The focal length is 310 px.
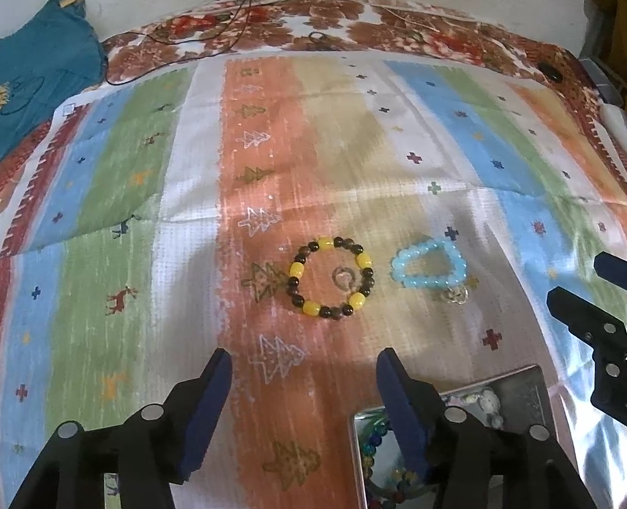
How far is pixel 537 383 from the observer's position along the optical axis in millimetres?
154

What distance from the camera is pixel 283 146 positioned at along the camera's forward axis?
13.85 inches

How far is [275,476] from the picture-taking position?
0.168m

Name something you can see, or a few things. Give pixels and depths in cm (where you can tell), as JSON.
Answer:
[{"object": "striped cloth", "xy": [139, 261], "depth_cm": 25.7}, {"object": "teal garment", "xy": [35, 77]}, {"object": "yellow-and-dark bead bracelet", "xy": [329, 277]}, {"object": "light blue bead bracelet", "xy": [429, 268]}, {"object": "metal tin", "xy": [480, 505], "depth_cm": 3.9}]

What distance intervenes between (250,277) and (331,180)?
13.9 cm

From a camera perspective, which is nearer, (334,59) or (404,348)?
(404,348)

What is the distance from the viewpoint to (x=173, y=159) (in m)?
0.335

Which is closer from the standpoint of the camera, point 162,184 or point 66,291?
point 66,291

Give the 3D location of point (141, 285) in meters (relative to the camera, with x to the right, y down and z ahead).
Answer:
(-0.156, 0.025, 0.245)

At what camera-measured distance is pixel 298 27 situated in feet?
1.926

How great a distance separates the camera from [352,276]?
0.264 meters

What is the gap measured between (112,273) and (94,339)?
6.7 centimetres

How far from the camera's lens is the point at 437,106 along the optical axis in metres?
0.432

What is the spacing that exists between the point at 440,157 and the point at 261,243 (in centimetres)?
25.1

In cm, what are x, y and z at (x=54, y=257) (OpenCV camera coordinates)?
(-29.6, -0.5, 25.7)

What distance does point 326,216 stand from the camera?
11.69 inches

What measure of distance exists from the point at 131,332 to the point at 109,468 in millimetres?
195

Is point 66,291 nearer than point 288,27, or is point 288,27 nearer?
point 66,291
